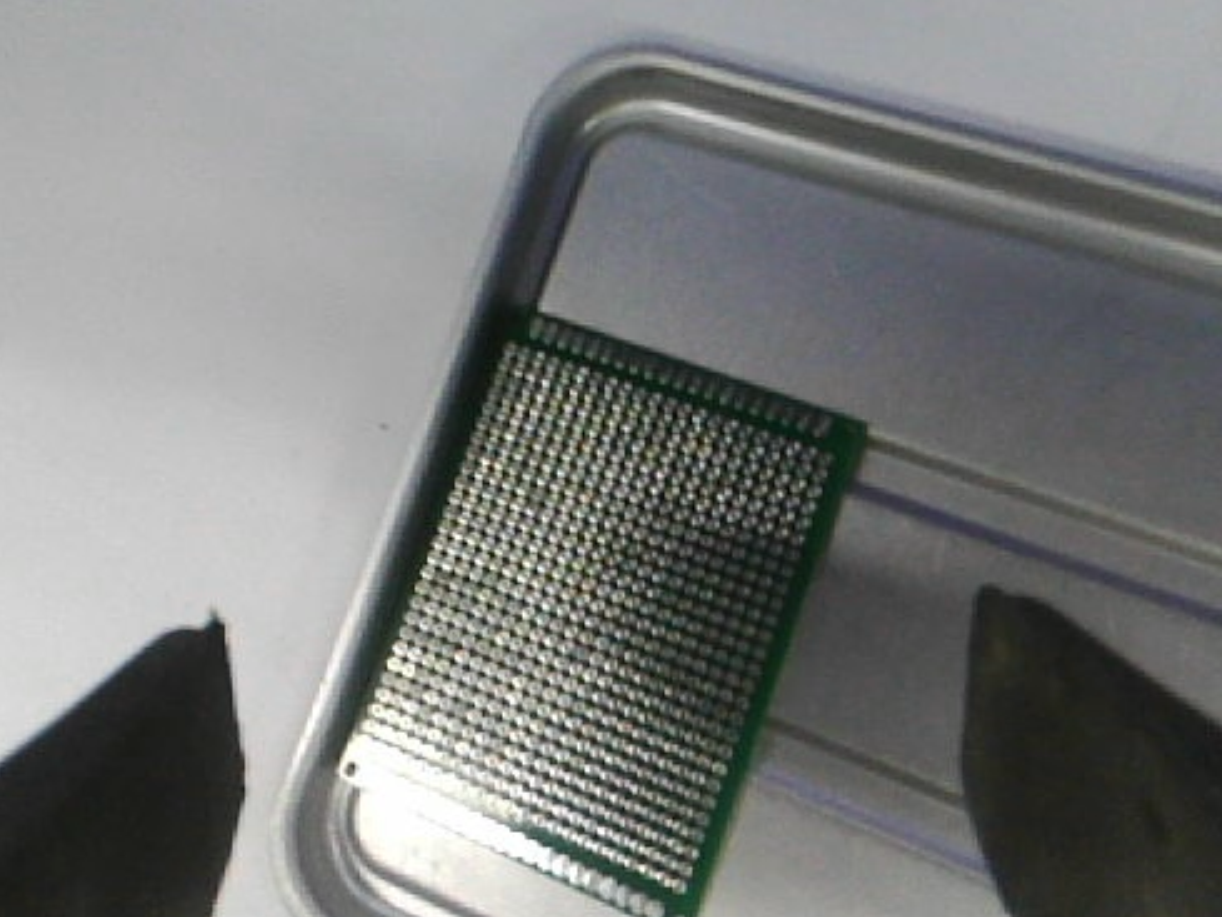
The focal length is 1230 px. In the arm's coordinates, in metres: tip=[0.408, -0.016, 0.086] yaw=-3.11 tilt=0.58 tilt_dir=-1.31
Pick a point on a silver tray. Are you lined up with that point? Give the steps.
Silver tray: at (1110, 371)
Going straight down, the gripper lands at: (680, 675)
Offset right in the image ≈ 0.066 m
Offset up in the image ≈ 0.043 m
Image right, in the arm's axes = (cos(yaw), sin(yaw)) = (cos(-3.11), sin(-3.11)) = (-1.000, -0.032)
Image up, in the arm's axes = (-sin(yaw), cos(yaw)) = (0.032, -1.000)
Move = offset right × image right + offset up × image up = 0.066 × (-1.000, -0.032) + 0.043 × (0.032, -1.000) = (-0.065, -0.045) m
New position = tip + move = (0.408, -0.016) + (-0.065, -0.045) = (0.343, -0.061) m
Length of the move = √((-0.065)² + (-0.045)²) = 0.079 m
Lined up (within 0.02 m)? 0.079 ≥ 0.02, so no
